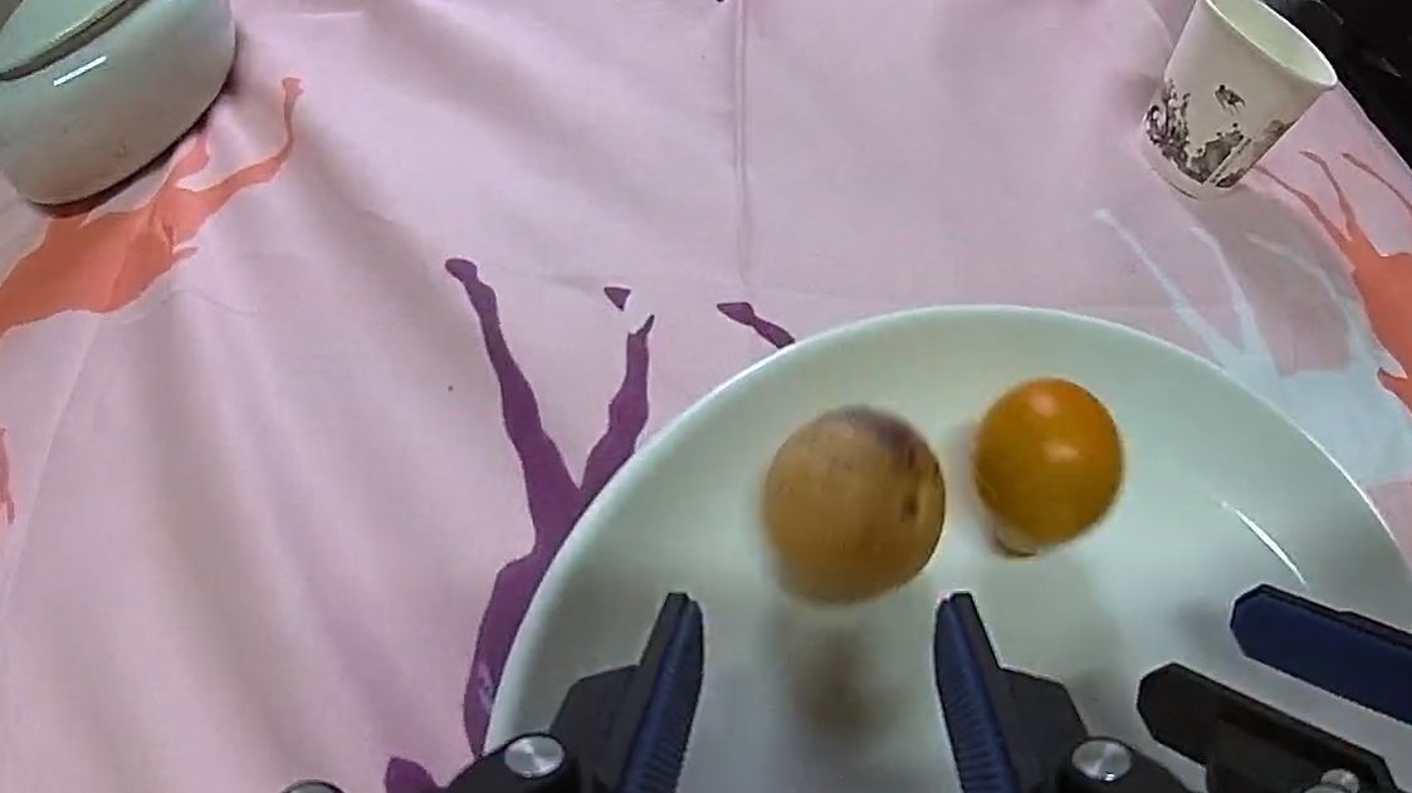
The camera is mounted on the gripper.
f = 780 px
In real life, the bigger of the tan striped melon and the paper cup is the paper cup.
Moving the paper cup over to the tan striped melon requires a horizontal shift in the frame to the left.
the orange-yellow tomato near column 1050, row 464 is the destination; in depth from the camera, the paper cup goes closer
